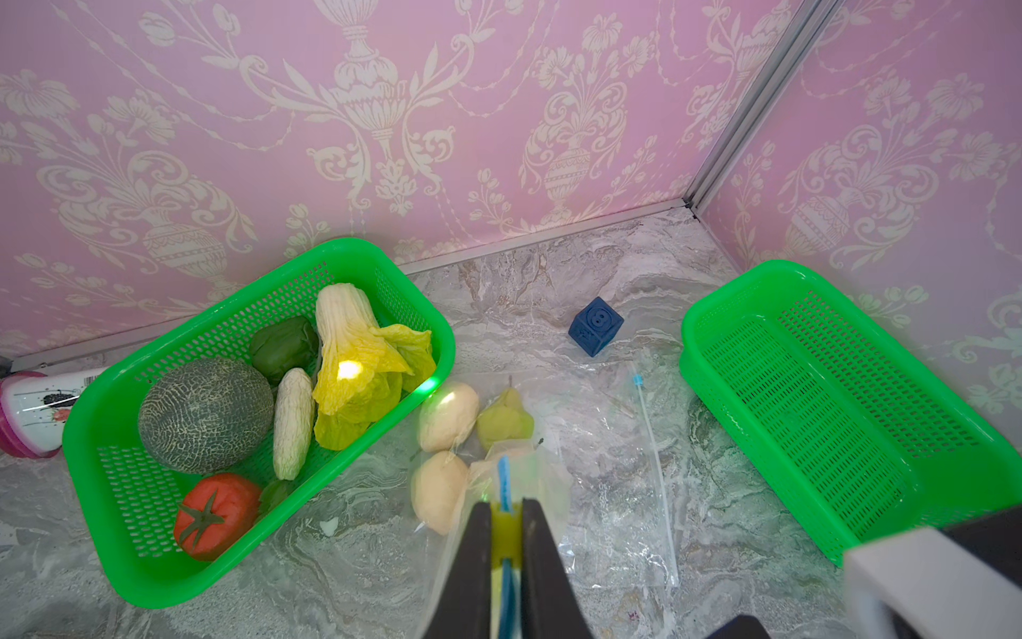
At what distance from the camera does the blue cube at (595, 325) appear? (in inches) Tell me briefly. Close to 20.7 inches.
At what distance from the camera does the yellow-green pear at (504, 424) appear? (in inches) Tell me briefly. Close to 17.4 inches.
At what distance from the camera does the green basket at (89, 488) appear? (in inches) Tell me briefly. Close to 13.7 inches.
At what distance from the camera does the yellow slider at (504, 529) appear? (in inches) Tell me briefly. Close to 3.5 inches.
Quick check: width of the blue cube at (595, 325)? (in inches) Tell me briefly. Somewhere near 2.9 inches.
